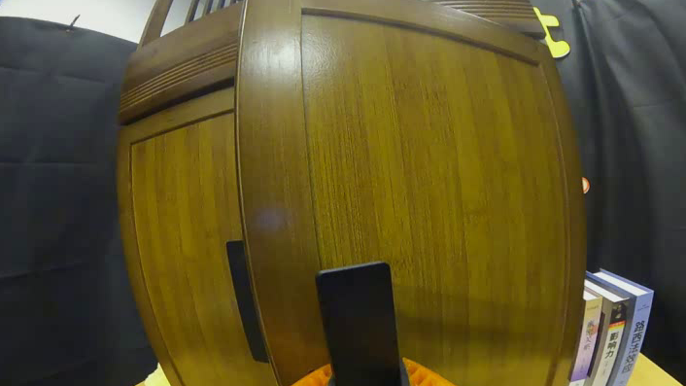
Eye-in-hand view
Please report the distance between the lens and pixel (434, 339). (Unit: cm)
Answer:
14.7 cm.
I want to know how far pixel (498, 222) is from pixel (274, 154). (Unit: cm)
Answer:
12.3 cm.
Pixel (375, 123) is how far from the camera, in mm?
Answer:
152 mm.
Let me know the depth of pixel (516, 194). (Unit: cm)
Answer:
16.0 cm.
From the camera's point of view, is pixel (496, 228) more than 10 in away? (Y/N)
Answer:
N.
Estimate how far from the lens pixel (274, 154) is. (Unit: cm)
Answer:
12.6 cm.
